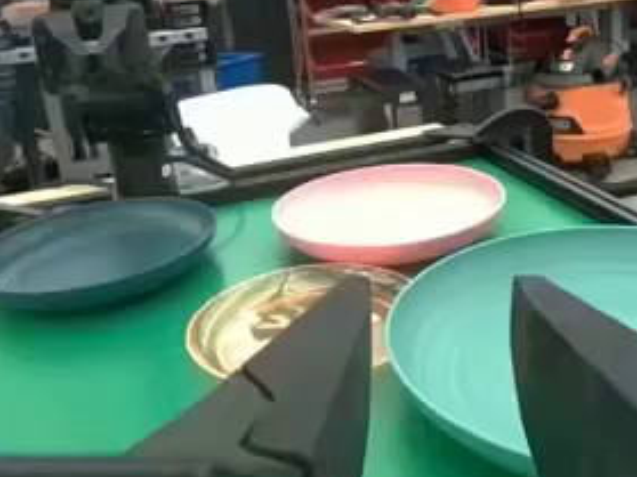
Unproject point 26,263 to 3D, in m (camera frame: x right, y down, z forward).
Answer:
(-0.242, 0.020, 0.638)

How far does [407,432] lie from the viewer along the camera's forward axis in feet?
1.268

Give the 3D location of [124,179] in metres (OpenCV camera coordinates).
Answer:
(-0.187, -0.059, 0.733)

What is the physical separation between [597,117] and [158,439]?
3.301 m

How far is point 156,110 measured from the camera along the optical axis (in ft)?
2.343

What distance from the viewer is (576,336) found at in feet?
0.272

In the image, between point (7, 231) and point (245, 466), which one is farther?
point (7, 231)

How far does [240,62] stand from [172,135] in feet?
9.635

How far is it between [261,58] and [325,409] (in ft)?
13.426

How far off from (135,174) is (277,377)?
0.685m

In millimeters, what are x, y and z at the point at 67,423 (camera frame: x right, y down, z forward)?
(-139, 102, 432)

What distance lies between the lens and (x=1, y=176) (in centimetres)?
306.9

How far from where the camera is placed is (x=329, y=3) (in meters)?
3.949

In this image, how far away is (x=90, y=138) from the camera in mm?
714

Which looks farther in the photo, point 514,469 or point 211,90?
point 211,90

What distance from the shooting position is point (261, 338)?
1.599ft

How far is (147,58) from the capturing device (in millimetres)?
580

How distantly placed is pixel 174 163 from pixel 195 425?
0.749 meters

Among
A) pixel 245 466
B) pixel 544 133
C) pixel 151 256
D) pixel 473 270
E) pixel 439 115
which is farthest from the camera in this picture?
pixel 439 115

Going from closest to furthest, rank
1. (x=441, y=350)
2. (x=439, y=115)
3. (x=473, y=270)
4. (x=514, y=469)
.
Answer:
1. (x=514, y=469)
2. (x=441, y=350)
3. (x=473, y=270)
4. (x=439, y=115)

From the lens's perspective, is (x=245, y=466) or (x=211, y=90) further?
(x=211, y=90)

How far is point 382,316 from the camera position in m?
0.490

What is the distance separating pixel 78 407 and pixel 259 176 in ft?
1.273
